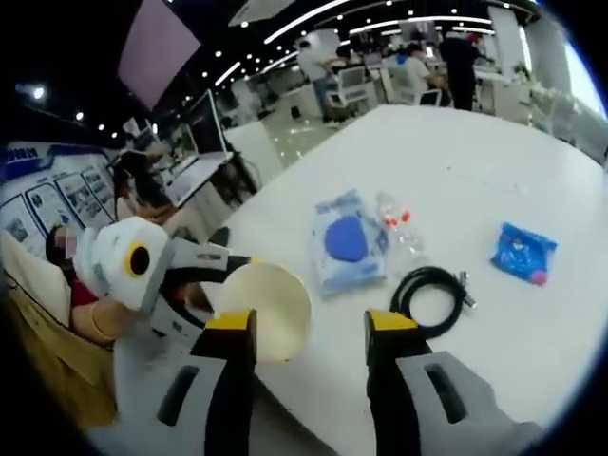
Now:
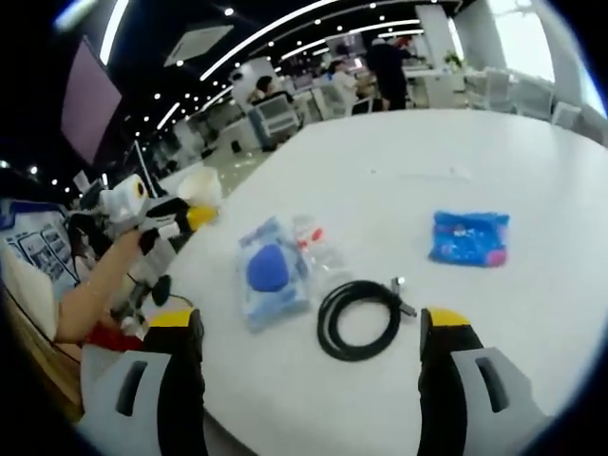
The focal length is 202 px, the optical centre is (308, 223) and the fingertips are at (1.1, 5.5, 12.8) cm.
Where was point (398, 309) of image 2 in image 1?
[462, 299]
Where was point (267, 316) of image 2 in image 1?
[344, 284]
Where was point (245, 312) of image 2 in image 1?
[321, 276]
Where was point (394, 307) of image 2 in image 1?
[459, 297]
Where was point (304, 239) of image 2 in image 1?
[393, 218]
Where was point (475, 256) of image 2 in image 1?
[525, 270]
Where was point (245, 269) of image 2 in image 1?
[322, 235]
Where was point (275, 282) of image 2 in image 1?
[354, 253]
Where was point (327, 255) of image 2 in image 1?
[414, 237]
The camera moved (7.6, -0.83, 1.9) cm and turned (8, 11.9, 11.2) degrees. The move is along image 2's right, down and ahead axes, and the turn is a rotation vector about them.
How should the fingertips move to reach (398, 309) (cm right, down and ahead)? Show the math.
In image 1: (462, 299)
Lens distortion: too large to triangulate
Depth ≈ 20.8 cm
Right of the camera ≈ 10.6 cm
Down from the camera ≈ 10.2 cm
Offset = (right, down, depth) - fingertips = (10.6, 10.2, 20.8) - (1.1, 5.5, 12.8) = (9.5, 4.7, 8.0) cm
Between the fingers? no
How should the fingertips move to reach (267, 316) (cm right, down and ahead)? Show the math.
In image 1: (344, 284)
Lens distortion: too large to triangulate
Depth ≈ 26.7 cm
Right of the camera ≈ -6.0 cm
Down from the camera ≈ 13.5 cm
Offset = (right, down, depth) - fingertips = (-6.0, 13.5, 26.7) - (1.1, 5.5, 12.8) = (-7.1, 8.0, 13.9) cm
Between the fingers? no
